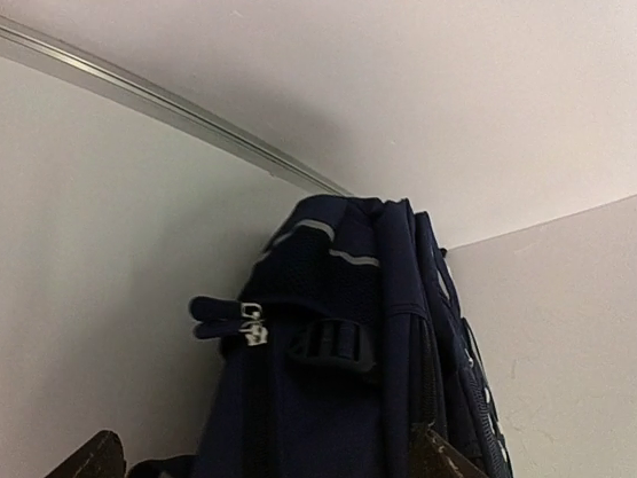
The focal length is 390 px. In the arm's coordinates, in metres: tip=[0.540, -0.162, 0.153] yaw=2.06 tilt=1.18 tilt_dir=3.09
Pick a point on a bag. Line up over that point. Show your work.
Bag: at (350, 388)
Going straight down, the gripper lands at: (65, 429)
Gap right in the image: about 0.079 m
Gap up in the image: about 0.026 m
Image right, in the arm's axes = (cos(yaw), sin(yaw)) = (cos(2.06), sin(2.06)) = (-0.470, 0.883)
Image up, in the arm's axes = (-sin(yaw), cos(yaw)) = (-0.883, -0.470)
Move = gap right * image right + gap up * image up = 0.079 * (-0.470, 0.883) + 0.026 * (-0.883, -0.470) = (-0.060, 0.058) m
Goal = tip + move = (0.540, -0.162) + (-0.060, 0.058) = (0.480, -0.104) m
Length of the move = sqrt((-0.060)^2 + 0.058^2) = 0.083 m
Already lined up (within 0.02 m)? 0.083 >= 0.02, so no
